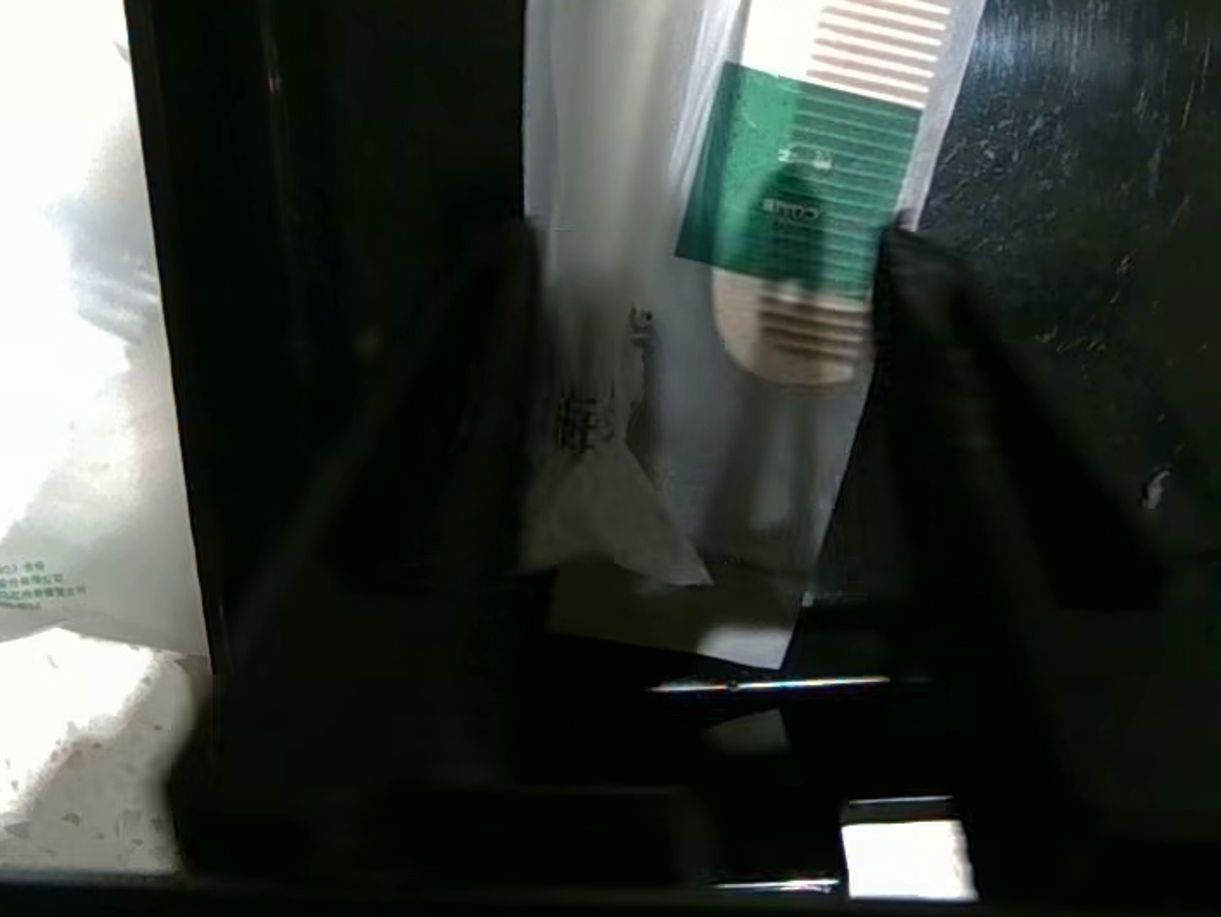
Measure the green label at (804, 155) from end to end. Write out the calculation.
Real span ≈ 2.8 cm
Edges: (771, 280), (823, 87)
Span in pixels = √((823 − 771)² + (280 − 87)²) = 200 px
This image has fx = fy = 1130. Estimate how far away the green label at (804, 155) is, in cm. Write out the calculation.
Depth = focal length × real span / span in pixels = 1130 × 2.8 / 200 = 15.8 cm
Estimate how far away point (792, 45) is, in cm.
15.5
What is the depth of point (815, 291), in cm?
16.3
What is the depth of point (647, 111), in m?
0.148
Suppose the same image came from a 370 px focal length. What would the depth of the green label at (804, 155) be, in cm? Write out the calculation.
Depth = focal length × real span / span in pixels = 370 × 2.8 / 200 = 5.2 cm
